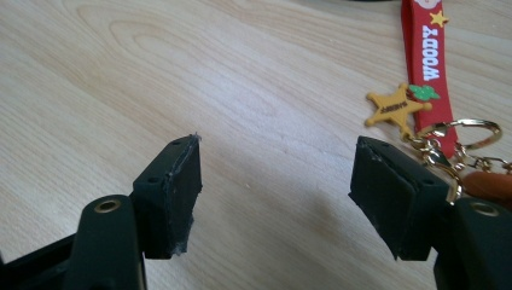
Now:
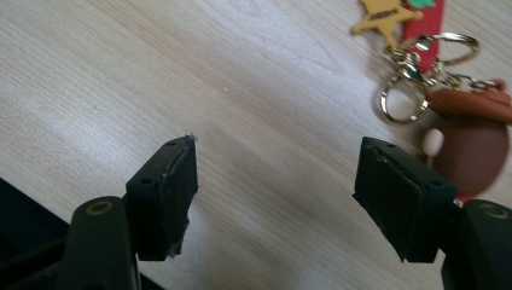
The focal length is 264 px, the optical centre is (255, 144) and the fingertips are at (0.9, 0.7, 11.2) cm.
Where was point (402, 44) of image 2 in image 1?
[420, 132]
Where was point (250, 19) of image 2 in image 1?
[268, 119]
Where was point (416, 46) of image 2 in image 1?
[433, 133]
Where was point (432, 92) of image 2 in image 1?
[464, 176]
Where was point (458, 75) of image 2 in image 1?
[486, 158]
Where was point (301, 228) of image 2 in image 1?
out of view
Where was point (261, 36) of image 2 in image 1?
[280, 134]
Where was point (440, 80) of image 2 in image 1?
[467, 164]
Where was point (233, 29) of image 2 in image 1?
[253, 129]
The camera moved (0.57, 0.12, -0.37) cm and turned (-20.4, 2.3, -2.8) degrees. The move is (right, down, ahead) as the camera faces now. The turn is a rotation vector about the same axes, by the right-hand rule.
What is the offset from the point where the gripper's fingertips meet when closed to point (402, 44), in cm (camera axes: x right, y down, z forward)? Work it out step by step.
In image 1: (420, 132)
Lens distortion: small
With the camera's turn undone = (420, 132) rotated by (20.4, -2.3, 2.8) degrees = (420, 42)
Disparity in x = 420 − 402 = 18 px
Pixels from centre = 420 − 255 = 165 px
Depth = (focal length × move right − pixels from centre × move ahead) / disparity = (264 × 0.57 − 165 × (-0.37)) / 18 = (150.48 − (-61.05)) / 18 = 211.53 / 18 = 11.8 cm
Right of the camera = (x − centre x) × depth / focal length = (402 − 255) × 11.8 / 264 = 6.6 cm
Down from the camera = (y − centre y) × depth / focal length = (44 − 144) × 11.8 / 264 = -4.5 cm
Offset = (right, down, depth) − fingertips = (6.6, -4.5, 11.8) − (0.9, 0.7, 11.2) = (5.7, -5.2, 0.6) cm
Would closing now pinch that exact spot? no
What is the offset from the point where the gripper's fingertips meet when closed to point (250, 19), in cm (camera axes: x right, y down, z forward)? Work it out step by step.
In image 1: (268, 119)
Lens distortion: small
With the camera's turn undone = (268, 119) rotated by (20.4, -2.3, 2.8) degrees = (262, 17)
Disparity in x = 262 − 250 = 12 px
Pixels from centre = 262 − 255 = 7 px
Depth = (focal length × move right − pixels from centre × move ahead) / disparity = (264 × 0.57 − 7 × (-0.37)) / 12 = (150.48 − (-2.59)) / 12 = 153.07 / 12 = 12.8 cm
Right of the camera = (x − centre x) × depth / focal length = (250 − 255) × 12.8 / 264 = -0.2 cm
Down from the camera = (y − centre y) × depth / focal length = (19 − 144) × 12.8 / 264 = -6.1 cm
Offset = (right, down, depth) − fingertips = (-0.2, -6.1, 12.8) − (0.9, 0.7, 11.2) = (-1.1, -6.8, 1.6) cm
Would closing now pinch that exact spot? no
